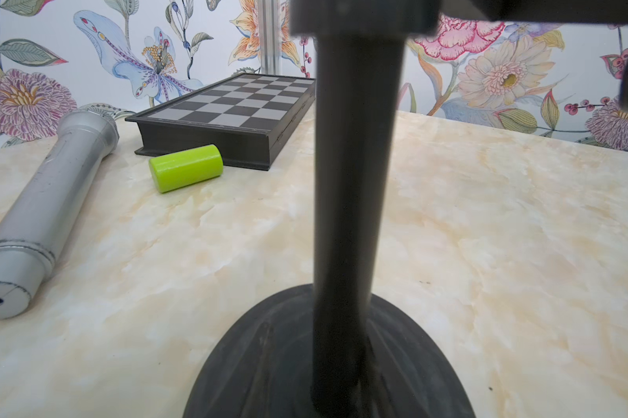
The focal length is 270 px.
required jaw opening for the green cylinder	2.8cm
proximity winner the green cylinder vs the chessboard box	The green cylinder
